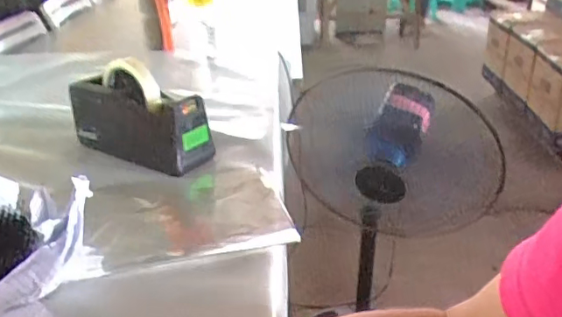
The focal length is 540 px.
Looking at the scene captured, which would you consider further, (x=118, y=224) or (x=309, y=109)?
(x=309, y=109)

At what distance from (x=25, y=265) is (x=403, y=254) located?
125.7 cm

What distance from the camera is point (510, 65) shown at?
204.0 cm

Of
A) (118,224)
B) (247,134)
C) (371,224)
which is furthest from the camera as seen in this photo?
(371,224)

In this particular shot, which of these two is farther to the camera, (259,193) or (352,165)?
(352,165)

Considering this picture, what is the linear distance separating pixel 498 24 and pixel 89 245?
1.982m

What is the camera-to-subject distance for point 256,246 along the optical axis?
528mm

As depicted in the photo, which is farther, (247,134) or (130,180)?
(247,134)

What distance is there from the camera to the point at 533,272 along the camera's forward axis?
29.1 cm

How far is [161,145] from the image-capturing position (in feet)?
2.175

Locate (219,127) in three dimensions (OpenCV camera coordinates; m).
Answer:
(-0.092, -0.046, 0.799)

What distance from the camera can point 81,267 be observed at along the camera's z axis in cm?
55.7

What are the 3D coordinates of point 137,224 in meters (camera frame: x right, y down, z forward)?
(-0.165, 0.076, 0.622)

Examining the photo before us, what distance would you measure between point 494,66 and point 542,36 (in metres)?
0.196

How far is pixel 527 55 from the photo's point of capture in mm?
2025

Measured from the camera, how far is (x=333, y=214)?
1.314 metres

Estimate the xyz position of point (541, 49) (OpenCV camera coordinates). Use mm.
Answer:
(912, -382, 1884)

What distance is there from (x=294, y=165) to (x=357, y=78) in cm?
31.1

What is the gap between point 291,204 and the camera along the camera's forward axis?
1.242m

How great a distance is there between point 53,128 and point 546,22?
1805 mm

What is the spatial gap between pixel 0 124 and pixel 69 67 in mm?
376

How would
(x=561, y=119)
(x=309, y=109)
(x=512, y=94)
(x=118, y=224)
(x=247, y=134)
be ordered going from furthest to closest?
(x=512, y=94) > (x=561, y=119) > (x=309, y=109) > (x=247, y=134) > (x=118, y=224)

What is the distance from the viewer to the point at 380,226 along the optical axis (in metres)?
1.137
